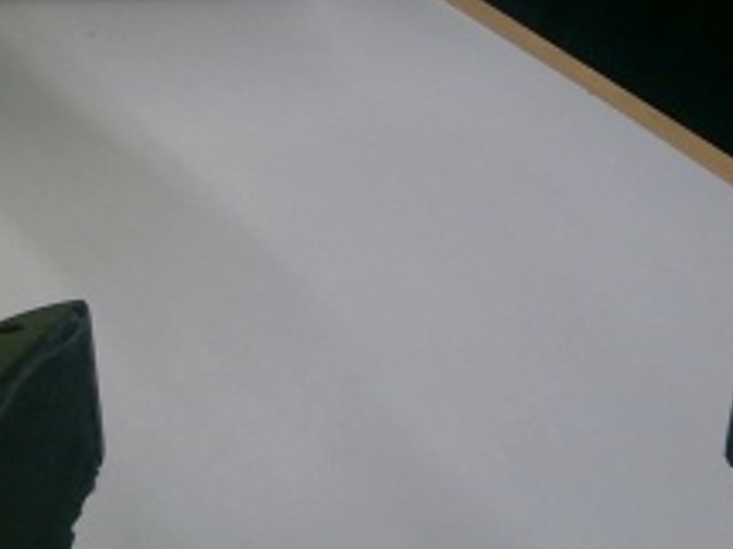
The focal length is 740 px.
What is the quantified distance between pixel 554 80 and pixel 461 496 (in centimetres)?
32.1

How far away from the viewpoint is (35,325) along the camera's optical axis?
0.085 meters

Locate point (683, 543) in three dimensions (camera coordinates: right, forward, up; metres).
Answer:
(0.089, 0.209, -0.076)

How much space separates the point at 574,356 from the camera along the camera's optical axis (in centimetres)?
25.7

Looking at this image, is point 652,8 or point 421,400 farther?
point 652,8

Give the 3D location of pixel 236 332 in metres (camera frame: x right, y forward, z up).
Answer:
(-0.038, 0.218, -0.017)

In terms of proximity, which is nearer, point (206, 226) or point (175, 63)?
point (206, 226)

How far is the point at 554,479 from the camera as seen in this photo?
0.212 m

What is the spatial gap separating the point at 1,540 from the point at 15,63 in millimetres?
268

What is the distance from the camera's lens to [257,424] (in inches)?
7.69

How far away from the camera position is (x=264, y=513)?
0.579 feet

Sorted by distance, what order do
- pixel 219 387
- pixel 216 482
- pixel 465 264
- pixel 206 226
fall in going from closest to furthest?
pixel 216 482
pixel 219 387
pixel 206 226
pixel 465 264

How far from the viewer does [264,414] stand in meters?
0.198

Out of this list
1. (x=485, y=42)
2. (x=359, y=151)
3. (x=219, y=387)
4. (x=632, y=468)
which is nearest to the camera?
(x=219, y=387)

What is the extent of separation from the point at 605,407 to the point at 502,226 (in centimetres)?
9.2

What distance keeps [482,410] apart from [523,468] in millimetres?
21

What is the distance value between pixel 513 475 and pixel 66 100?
21.0 centimetres

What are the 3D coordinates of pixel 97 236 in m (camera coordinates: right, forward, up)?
(-0.084, 0.230, 0.012)

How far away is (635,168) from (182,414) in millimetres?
290

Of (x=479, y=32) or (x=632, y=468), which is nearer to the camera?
(x=632, y=468)

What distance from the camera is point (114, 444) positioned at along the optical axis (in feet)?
0.583

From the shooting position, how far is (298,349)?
0.220 meters

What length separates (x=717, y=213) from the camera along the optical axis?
14.96 inches
